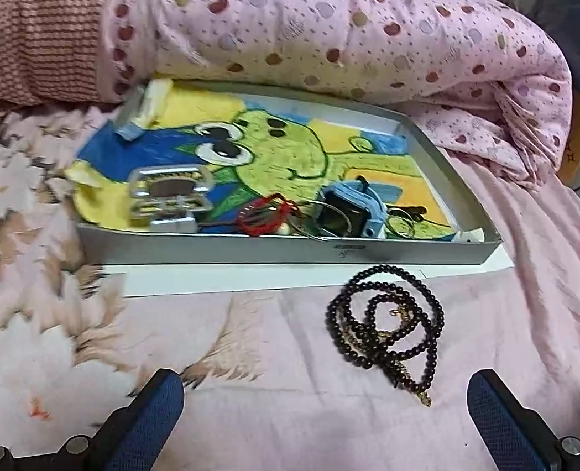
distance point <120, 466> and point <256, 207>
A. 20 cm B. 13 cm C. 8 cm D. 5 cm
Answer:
A.
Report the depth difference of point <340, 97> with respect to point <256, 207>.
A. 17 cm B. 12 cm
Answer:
A.
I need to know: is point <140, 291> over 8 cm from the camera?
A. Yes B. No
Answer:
A.
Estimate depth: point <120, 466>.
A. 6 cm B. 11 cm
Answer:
A.
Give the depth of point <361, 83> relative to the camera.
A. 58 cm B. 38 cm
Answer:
B.
